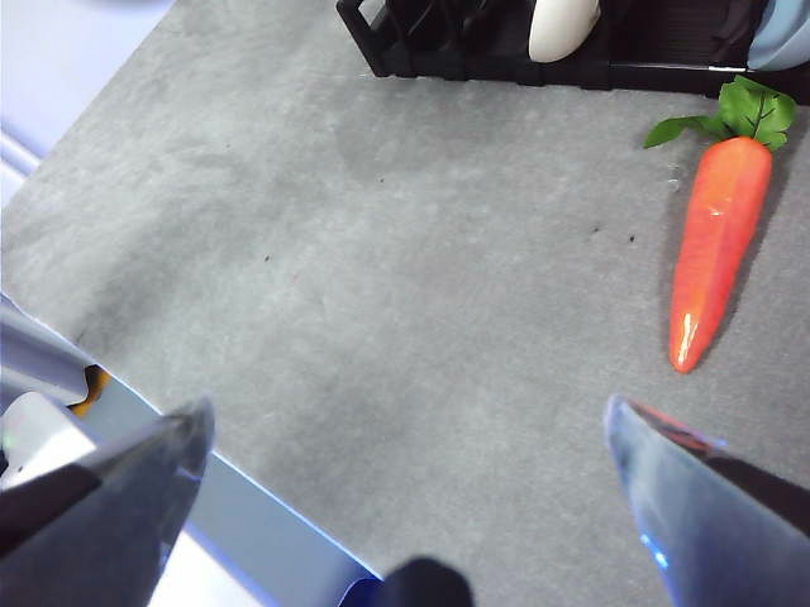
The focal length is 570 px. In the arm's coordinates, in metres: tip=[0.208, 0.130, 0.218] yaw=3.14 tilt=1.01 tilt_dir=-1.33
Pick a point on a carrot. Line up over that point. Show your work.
Carrot: at (720, 247)
Spot straight below the gripper: (555, 566)
Error right in the picture ≈ 0.116 m
Error up in the picture ≈ 0.148 m
Picture right, in the arm's axes = (cos(yaw), sin(yaw)) = (cos(3.14), sin(3.14)) = (-1.000, 0.002)
Picture up, in the arm's axes = (-sin(yaw), cos(yaw)) = (-0.002, -1.000)
Move = error right × picture right + error up × picture up = 0.116 × (-1.000, 0.002) + 0.148 × (-0.002, -1.000) = (-0.116, -0.148) m
Goal = tip + move = (0.208, 0.130) + (-0.116, -0.148) = (0.092, -0.018) m
Distance to move = √((-0.116)² + (-0.148)²) = 0.188 m
Lined up already (within 0.02 m)? 0.188 ≥ 0.02, so no
